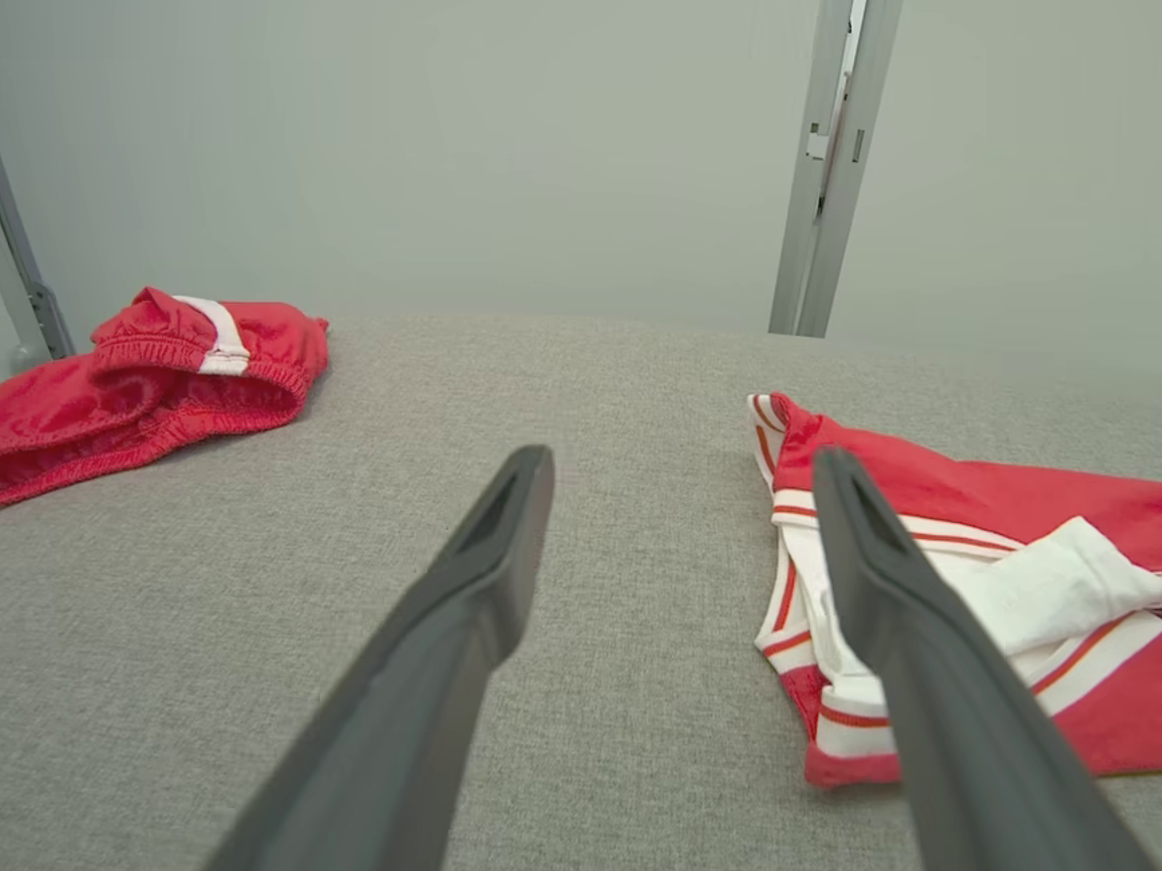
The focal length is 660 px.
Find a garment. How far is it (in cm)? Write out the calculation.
Pixel: (201, 369)
Endpoints: (109, 321), (150, 461)
Size in pixels = √((150 − 109)² + (461 − 321)²) = 146 px
Physical size ≈ 7.3 cm
Depth = focal length × physical size ÷ size in pixels = 660 × 7.3 ÷ 146 = 33.0 cm
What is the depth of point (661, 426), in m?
0.377
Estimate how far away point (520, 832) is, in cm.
20.0
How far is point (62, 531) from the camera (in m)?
0.283
